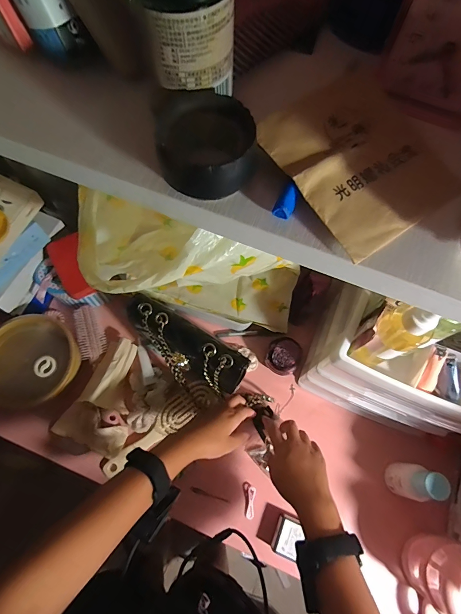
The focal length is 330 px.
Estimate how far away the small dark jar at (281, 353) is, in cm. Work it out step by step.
Endpoints: (283, 336), (283, 375)
Actual span ≈ 7.1 cm
Span in the image = 375 − 336 = 39 px
Distance = focal length × actual span / span in the image = 330 × 7.1 / 39 = 60.1 cm
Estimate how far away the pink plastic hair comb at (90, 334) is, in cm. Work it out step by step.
Endpoints: (80, 306), (97, 360)
Actual span ≈ 10.6 cm
Span in the image = √((97 − 80)² + (360 − 306)²) = 57 px
Distance = focal length × actual span / span in the image = 330 × 10.6 / 57 = 61.4 cm
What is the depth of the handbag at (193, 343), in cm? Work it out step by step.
Endpoints: (126, 308), (241, 382)
Actual span ≈ 23.0 cm
Span in the image = √((241 − 126)² + (382 − 308)²) = 137 px
Distance = focal length × actual span / span in the image = 330 × 23.0 / 137 = 55.4 cm
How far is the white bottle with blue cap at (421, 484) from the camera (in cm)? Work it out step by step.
Endpoints: (384, 472), (450, 493)
Actual span ≈ 10.8 cm
Span in the image = √((450 − 384)² + (493 − 472)²) = 69 px
Distance = focal length × actual span / span in the image = 330 × 10.8 / 69 = 51.7 cm
